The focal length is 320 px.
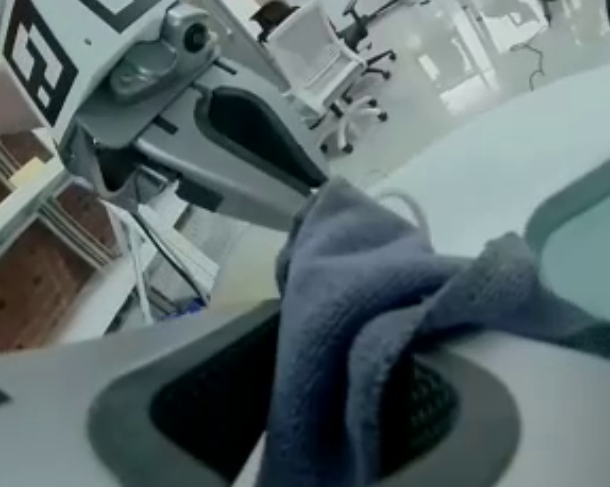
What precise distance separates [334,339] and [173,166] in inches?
4.21

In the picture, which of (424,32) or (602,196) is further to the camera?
(424,32)

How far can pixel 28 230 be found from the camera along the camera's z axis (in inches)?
47.66

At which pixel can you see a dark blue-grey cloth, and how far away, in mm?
[349,326], 85 mm

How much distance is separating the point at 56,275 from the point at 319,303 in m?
1.653

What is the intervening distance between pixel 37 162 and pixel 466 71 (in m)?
2.027

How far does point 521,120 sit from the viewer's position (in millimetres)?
216

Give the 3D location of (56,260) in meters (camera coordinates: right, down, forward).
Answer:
(-1.120, 0.143, 1.299)

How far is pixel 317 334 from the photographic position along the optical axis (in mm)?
89

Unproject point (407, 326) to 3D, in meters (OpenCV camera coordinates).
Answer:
(0.023, 0.020, 0.075)

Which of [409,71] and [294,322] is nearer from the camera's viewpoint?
[294,322]

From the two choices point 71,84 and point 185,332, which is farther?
point 71,84

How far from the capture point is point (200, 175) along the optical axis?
146 millimetres

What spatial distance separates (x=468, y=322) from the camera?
0.079 m

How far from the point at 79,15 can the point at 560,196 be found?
0.826 feet

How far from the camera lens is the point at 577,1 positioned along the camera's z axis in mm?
1067

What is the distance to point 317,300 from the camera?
9.3 centimetres

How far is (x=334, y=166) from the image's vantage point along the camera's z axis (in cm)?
186.2
